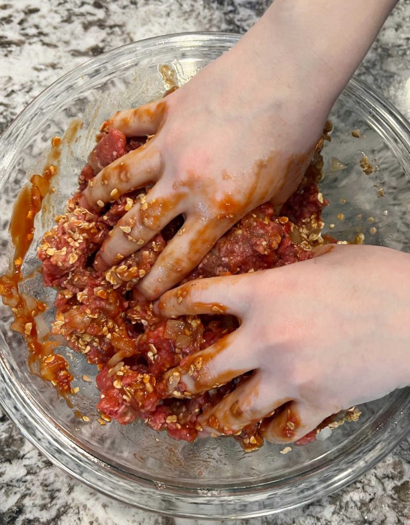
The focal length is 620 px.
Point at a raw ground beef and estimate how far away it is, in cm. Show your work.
Pixel: (135, 321)
Opposite edges: (88, 361), (319, 153)
Apparent size = sqrt((319 - 88)^2 + (361 - 153)^2) = 311 px
Actual size ≈ 18.5 cm
Distance from the camera = focal length * actual size / apparent size = 620 * 18.5 / 311 = 36.9 cm
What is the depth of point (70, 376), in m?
0.39
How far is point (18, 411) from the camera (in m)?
0.36
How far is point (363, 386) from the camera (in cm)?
31.6
